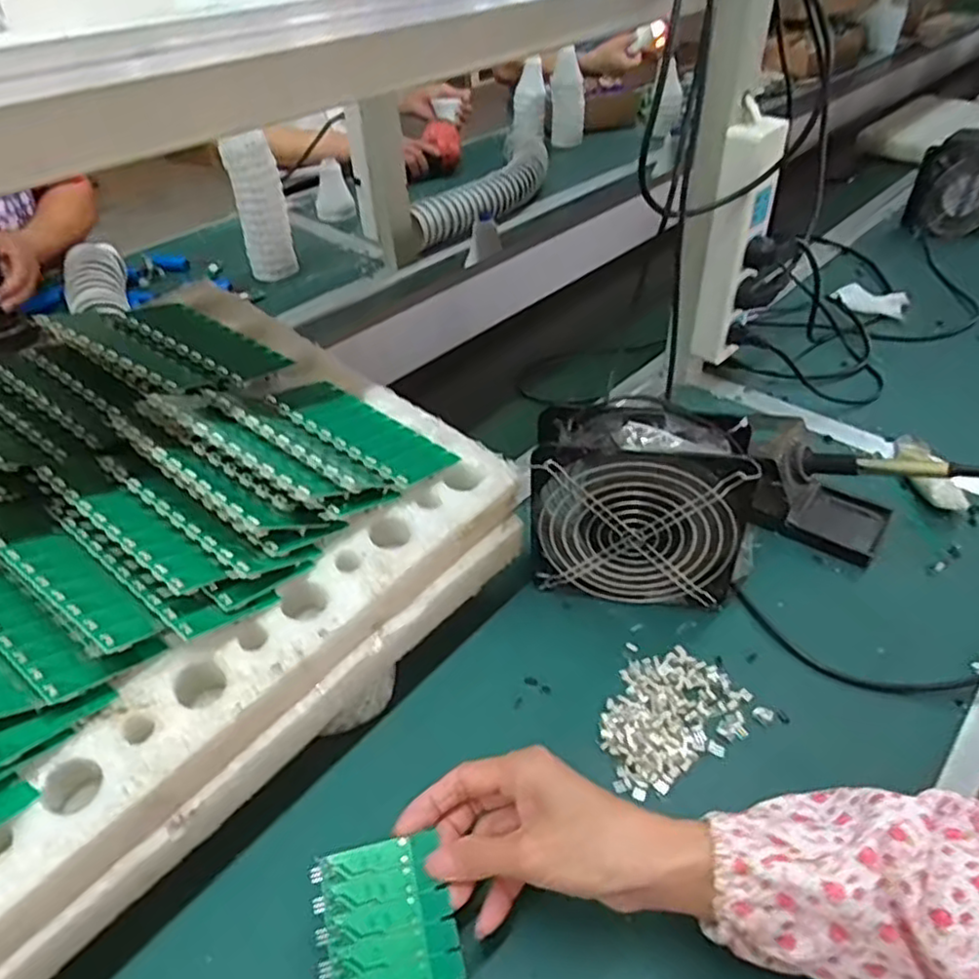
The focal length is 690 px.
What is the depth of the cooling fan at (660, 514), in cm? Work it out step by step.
Edge pixels: (530, 473), (763, 473)
True span: about 17.3 cm
Span in the image = 763 - 530 = 233 px
Depth = focal length * true span / span in the image = 690 * 17.3 / 233 = 51.2 cm
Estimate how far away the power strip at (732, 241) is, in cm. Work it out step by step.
Edge pixels: (757, 104), (705, 362)
True span: about 25.4 cm
Span in the image = sqrt((757 - 705)^2 + (362 - 104)^2) = 263 px
Depth = focal length * true span / span in the image = 690 * 25.4 / 263 = 66.6 cm
